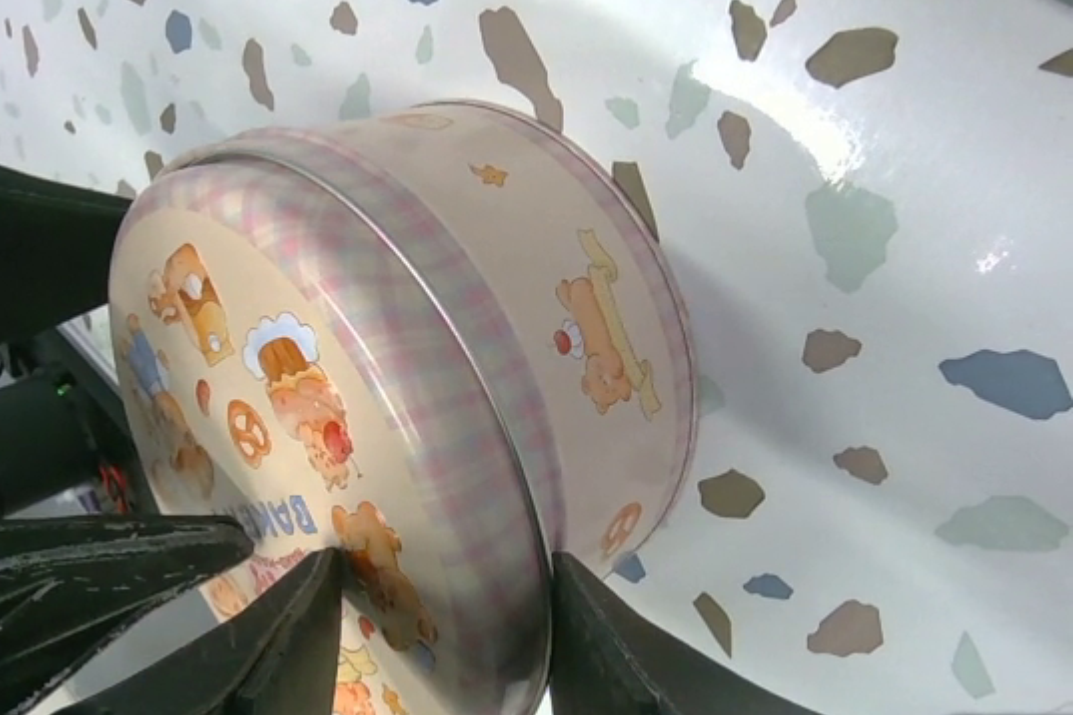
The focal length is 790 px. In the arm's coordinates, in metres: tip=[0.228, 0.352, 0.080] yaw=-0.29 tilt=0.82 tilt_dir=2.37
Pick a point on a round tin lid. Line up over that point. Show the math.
Round tin lid: pixel (306, 402)
Where the gripper would land: (441, 569)
Offset right in the picture ≈ -0.015 m
Offset up in the picture ≈ 0.036 m
Picture right, in the arm's axes = (cos(yaw), sin(yaw)) = (cos(-0.29), sin(-0.29)) = (0.958, -0.286)
Picture up, in the arm's axes = (-sin(yaw), cos(yaw)) = (0.286, 0.958)
Move = offset right * picture right + offset up * picture up = -0.015 * (0.958, -0.286) + 0.036 * (0.286, 0.958) = (-0.004, 0.039) m
Target = tip + move = (0.228, 0.352) + (-0.004, 0.039) = (0.224, 0.391) m
Length of the move = sqrt((-0.004)^2 + 0.039^2) = 0.039 m
Lined up before the move (within 0.02 m)? 0.039 >= 0.02, so no
